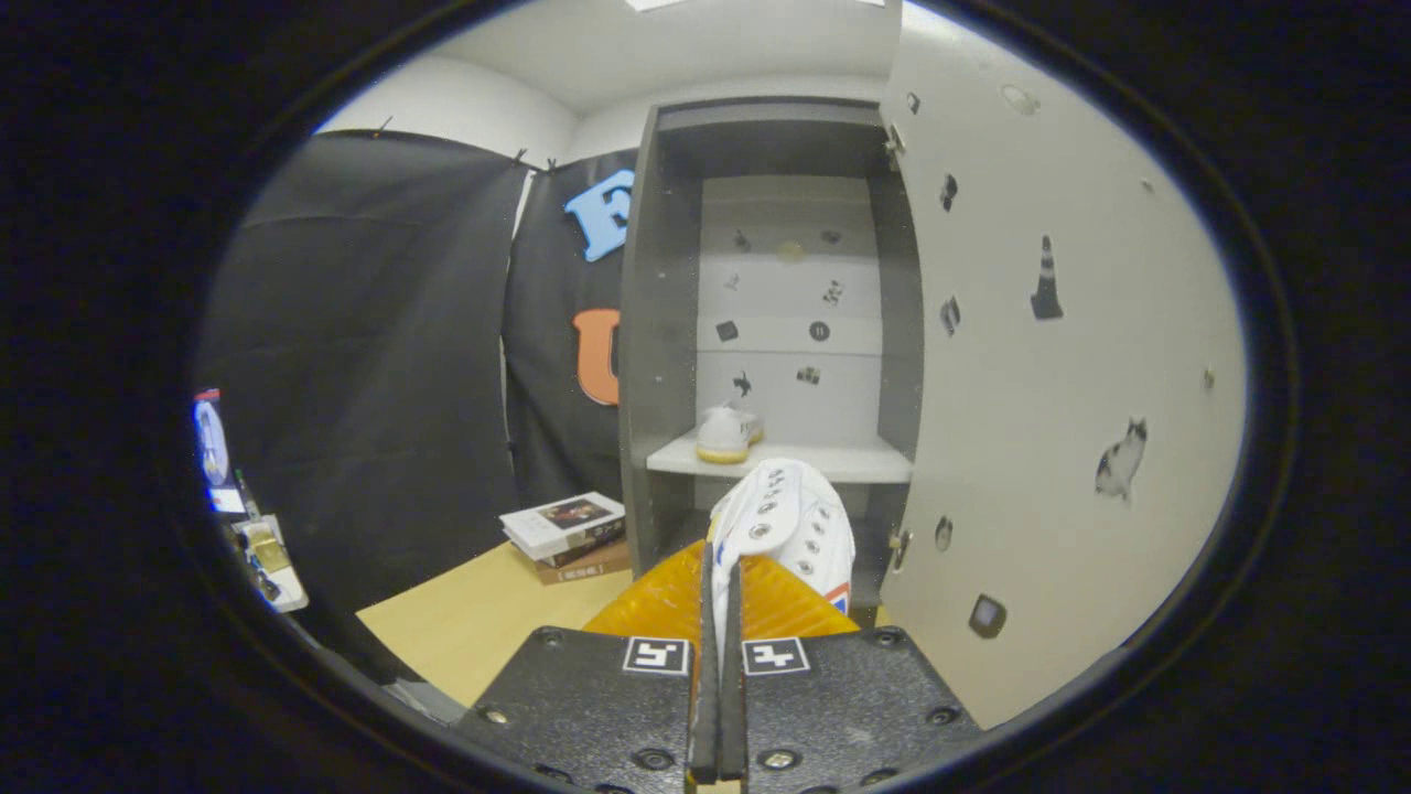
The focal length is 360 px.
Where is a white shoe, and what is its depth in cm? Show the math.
Location: (732, 428)
Endpoints: (700, 426), (750, 444)
Apparent size = sqrt((750 - 700)^2 + (444 - 426)^2) = 53 px
Real size ≈ 6.6 cm
Distance from the camera = focal length * real size / apparent size = 360 * 6.6 / 53 = 44.8 cm
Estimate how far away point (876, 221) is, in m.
0.547
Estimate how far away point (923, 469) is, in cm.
34.9
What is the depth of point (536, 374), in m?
0.961
